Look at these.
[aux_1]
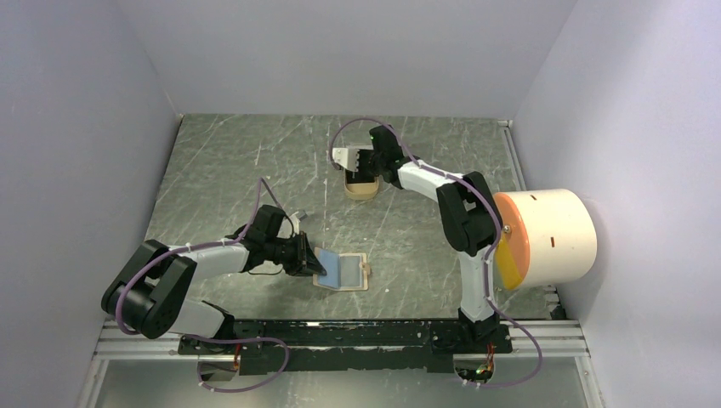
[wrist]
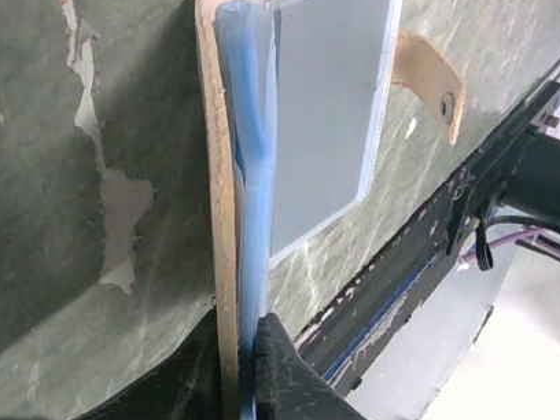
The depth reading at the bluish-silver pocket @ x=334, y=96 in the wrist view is twenty centimetres.
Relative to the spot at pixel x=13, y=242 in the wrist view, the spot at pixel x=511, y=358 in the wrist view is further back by ninety-six centimetres.
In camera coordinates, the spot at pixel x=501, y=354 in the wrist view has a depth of one hundred eight centimetres.
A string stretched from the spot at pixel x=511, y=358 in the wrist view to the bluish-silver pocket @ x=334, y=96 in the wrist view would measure one hundred two centimetres.
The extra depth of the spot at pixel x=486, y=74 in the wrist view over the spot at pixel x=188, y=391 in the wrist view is twenty-six centimetres.
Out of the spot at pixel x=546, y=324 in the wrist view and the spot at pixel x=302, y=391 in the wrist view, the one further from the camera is the spot at pixel x=546, y=324 in the wrist view.
